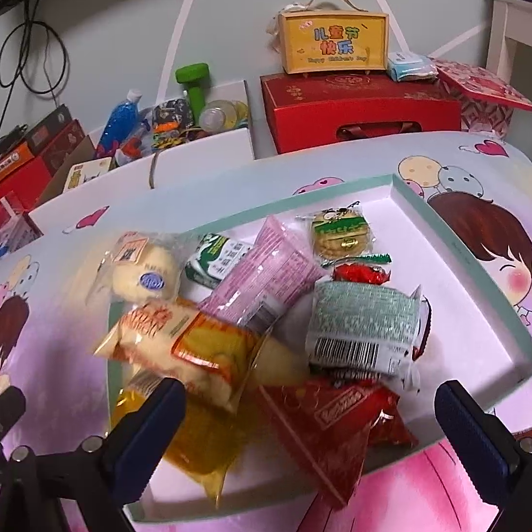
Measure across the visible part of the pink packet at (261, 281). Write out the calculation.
Real size ≈ 4.5 cm
Edge pixels: (238, 263), (291, 305)
Size in pixels = √((291 − 238)² + (305 − 263)²) = 68 px
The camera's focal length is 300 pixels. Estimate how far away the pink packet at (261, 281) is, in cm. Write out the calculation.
Distance = focal length × real size ÷ size in pixels = 300 × 4.5 ÷ 68 = 19.9 cm
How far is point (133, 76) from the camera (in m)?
0.446
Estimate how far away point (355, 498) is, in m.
0.152
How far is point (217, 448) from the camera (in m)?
0.140
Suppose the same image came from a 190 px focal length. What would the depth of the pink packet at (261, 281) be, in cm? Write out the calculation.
Distance = focal length × real size ÷ size in pixels = 190 × 4.5 ÷ 68 = 12.6 cm
